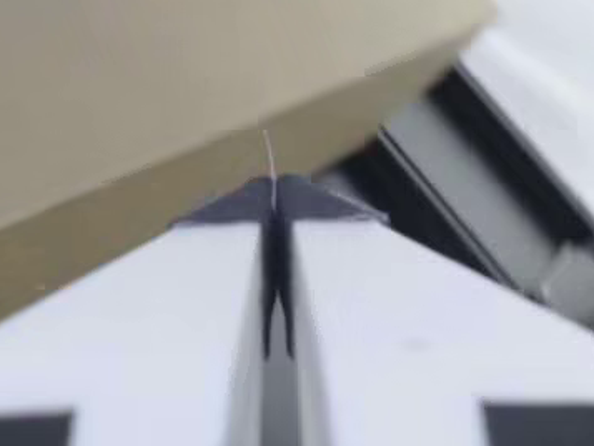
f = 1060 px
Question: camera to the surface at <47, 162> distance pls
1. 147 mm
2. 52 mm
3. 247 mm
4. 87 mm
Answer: 3.

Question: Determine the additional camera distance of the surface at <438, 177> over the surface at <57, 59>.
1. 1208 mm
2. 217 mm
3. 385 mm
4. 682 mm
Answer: 3.

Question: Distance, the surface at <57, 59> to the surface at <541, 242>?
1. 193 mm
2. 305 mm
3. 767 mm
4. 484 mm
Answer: 4.

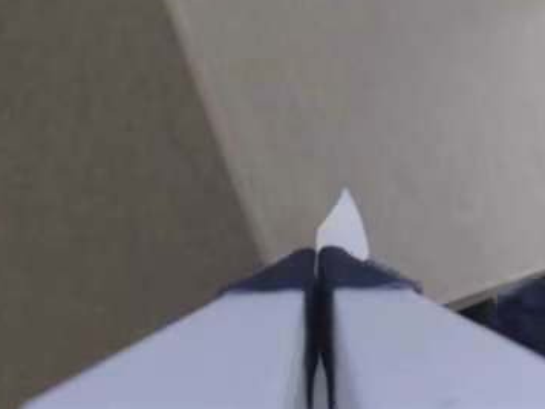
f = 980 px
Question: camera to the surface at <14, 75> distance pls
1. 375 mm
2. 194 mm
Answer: 2.

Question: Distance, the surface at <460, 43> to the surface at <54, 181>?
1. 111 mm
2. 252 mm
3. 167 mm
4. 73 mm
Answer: 3.

